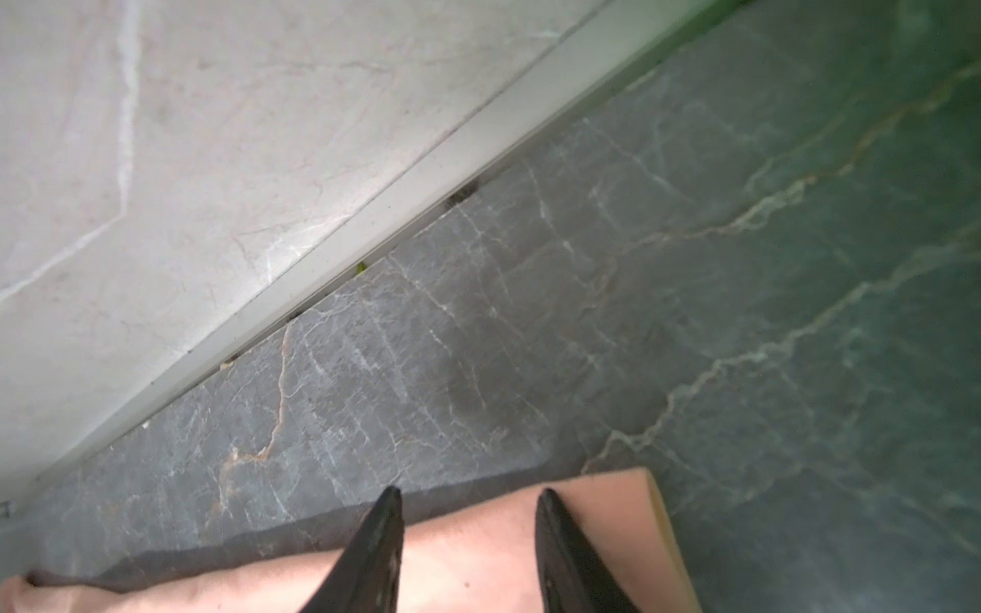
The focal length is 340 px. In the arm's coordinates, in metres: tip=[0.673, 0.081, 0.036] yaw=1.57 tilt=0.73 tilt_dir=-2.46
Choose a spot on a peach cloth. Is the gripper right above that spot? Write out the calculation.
Peach cloth: at (468, 554)
Spot straight below the gripper: (491, 481)
Gap right in the picture ≈ -0.006 m
Gap up in the picture ≈ -0.020 m
Picture right, in the arm's axes = (cos(yaw), sin(yaw)) = (cos(1.57), sin(1.57)) = (0.001, 1.000)
Picture up, in the arm's axes = (-sin(yaw), cos(yaw)) = (-1.000, 0.001)
Move = gap right × picture right + gap up × picture up = -0.006 × (0.001, 1.000) + (-0.020) × (-1.000, 0.001) = (0.020, -0.006) m
Target = tip + move = (0.673, 0.081) + (0.020, -0.006) = (0.693, 0.075) m
Distance to move = √(0.020² + (-0.006)²) = 0.021 m
Lined up (within 0.02 m)? 0.021 ≥ 0.02, so no
